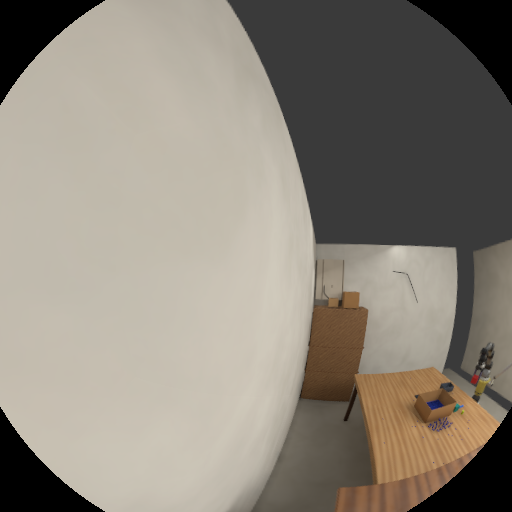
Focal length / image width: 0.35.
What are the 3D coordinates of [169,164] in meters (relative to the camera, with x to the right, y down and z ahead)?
(-0.066, -0.070, 0.114)

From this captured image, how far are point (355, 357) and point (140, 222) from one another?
274.6cm

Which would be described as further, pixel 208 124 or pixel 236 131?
pixel 236 131

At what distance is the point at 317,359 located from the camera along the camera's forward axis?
2.127 m

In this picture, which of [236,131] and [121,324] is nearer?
[121,324]

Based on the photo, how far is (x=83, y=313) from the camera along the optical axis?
2.31 inches

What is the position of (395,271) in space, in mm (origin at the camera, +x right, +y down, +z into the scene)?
(2148, 239, 2166)

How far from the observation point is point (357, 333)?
1.996 m

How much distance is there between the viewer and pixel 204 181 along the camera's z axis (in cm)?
15.7

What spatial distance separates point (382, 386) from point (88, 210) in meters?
2.273

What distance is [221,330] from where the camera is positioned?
190mm

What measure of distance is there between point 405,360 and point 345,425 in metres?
1.478

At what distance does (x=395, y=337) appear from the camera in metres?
1.995

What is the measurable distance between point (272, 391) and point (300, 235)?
2.179 ft

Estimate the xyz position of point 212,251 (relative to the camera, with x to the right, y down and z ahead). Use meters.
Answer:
(-0.044, -0.005, 0.176)

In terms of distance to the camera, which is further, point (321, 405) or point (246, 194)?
point (321, 405)

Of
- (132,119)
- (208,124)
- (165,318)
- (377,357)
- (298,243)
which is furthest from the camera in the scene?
(377,357)

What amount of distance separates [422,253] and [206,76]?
333.6 centimetres

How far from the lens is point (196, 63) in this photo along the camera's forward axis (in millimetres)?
107

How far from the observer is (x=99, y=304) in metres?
0.069

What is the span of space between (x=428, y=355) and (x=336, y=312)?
2.103 m

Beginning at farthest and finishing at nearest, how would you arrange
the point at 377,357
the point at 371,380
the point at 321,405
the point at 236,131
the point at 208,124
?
1. the point at 377,357
2. the point at 321,405
3. the point at 371,380
4. the point at 236,131
5. the point at 208,124

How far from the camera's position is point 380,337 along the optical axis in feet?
6.881
